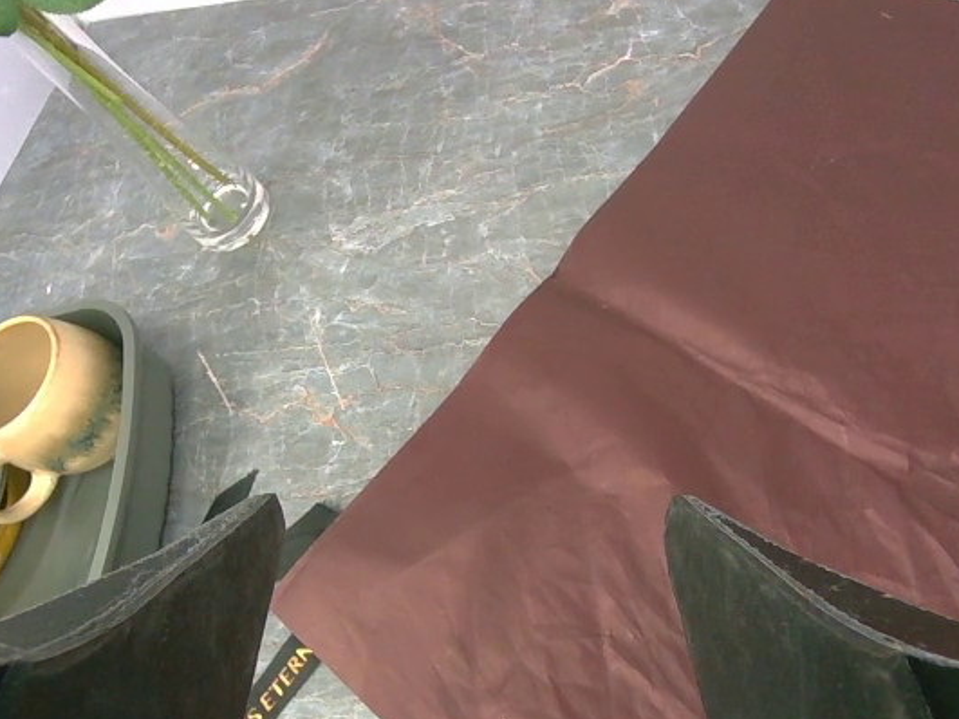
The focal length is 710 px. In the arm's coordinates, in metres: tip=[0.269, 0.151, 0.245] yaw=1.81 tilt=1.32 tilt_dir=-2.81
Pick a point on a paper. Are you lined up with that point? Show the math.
Paper: at (795, 331)
Spot straight below the gripper: (636, 642)
Error right in the picture ≈ 0.101 m
Error up in the picture ≈ 0.154 m
Picture right, in the arm's axes = (cos(yaw), sin(yaw)) = (cos(1.81), sin(1.81)) = (-0.237, 0.972)
Picture up, in the arm's axes = (-sin(yaw), cos(yaw)) = (-0.972, -0.237)
Move = error right × picture right + error up × picture up = 0.101 × (-0.237, 0.972) + 0.154 × (-0.972, -0.237) = (-0.174, 0.062) m
Goal = tip + move = (0.269, 0.151) + (-0.174, 0.062) = (0.095, 0.213) m
Distance to move = √((-0.174)² + 0.062²) = 0.185 m
Lined up (within 0.02 m)? 0.185 ≥ 0.02, so no
